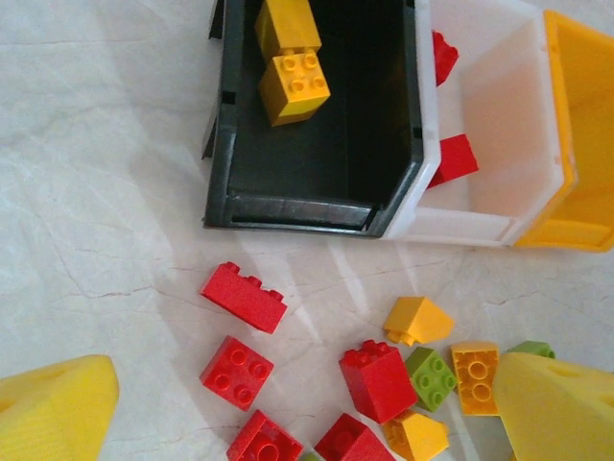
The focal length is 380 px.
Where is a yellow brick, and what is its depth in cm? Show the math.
Location: (416, 319)
Edges: (386, 321), (453, 321)
Size in the image = 453 − 386 = 67 px
Physical size ≈ 4.7 cm
Depth = focal length × physical size / size in the image = 380 × 4.7 / 67 = 26.7 cm
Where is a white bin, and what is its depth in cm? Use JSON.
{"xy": [495, 98], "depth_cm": 31.2}
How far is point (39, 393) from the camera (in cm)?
7.0
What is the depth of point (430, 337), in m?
0.260
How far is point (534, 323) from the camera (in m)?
0.341
